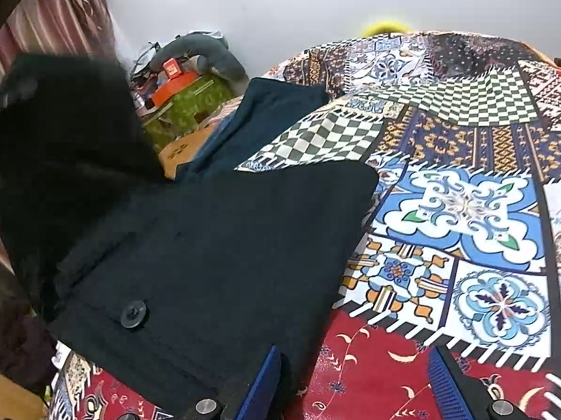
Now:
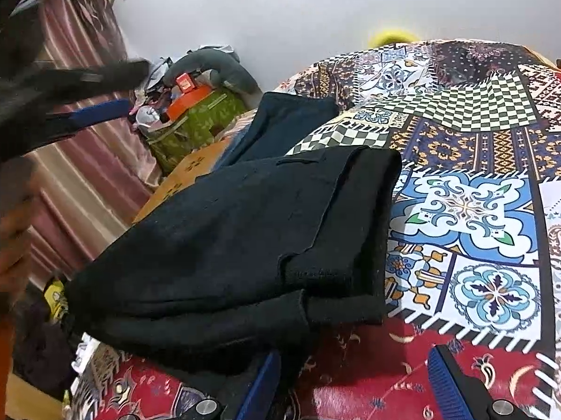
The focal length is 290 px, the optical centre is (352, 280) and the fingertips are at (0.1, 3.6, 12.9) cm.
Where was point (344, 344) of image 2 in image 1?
[339, 366]
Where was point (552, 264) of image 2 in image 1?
[560, 272]
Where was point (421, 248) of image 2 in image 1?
[420, 251]
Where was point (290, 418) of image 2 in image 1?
out of view
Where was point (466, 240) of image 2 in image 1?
[468, 242]
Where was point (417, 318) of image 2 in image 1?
[419, 334]
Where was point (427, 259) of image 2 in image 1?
[427, 265]
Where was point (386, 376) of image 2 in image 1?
[386, 402]
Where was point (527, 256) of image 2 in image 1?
[533, 262]
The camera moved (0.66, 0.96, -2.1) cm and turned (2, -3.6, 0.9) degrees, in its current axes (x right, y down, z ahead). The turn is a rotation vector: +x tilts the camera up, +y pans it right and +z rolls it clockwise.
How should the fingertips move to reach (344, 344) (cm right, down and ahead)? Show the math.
In image 1: (339, 366)
Lens distortion: small
With the camera's turn undone = (339, 366) rotated by (-2, 3.6, -0.9) degrees = (359, 377)
Disparity in y = 377 - 344 = 33 px
Pixels from centre = 377 - 280 = 97 px
Depth = (focal length * move down - pixels from centre * move ahead) / disparity = (290 * 0.96 - 97 * (-2.1)) / 33 = (278.4 - (-203.7)) / 33 = 482.1 / 33 = 14.6 cm
Right of the camera = (x - centre x) * depth / focal length = (344 - 352) * 14.6 / 290 = -0.4 cm
Down from the camera = (y - centre y) * depth / focal length = (344 - 280) * 14.6 / 290 = 3.2 cm
Offset = (right, down, depth) - fingertips = (-0.4, 3.2, 14.6) - (0.1, 3.6, 12.9) = (-0.5, -0.4, 1.7) cm
Between the fingers? no
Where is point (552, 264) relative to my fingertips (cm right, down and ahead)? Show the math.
In image 1: (560, 272)
Lens distortion: too large to triangulate
Depth: about 16.7 cm
Right of the camera: about 14.0 cm
Down from the camera: about -1.1 cm
Offset = (right, down, depth) - fingertips = (14.0, -1.1, 16.7) - (0.1, 3.6, 12.9) = (13.9, -4.7, 3.8) cm
Between the fingers? no
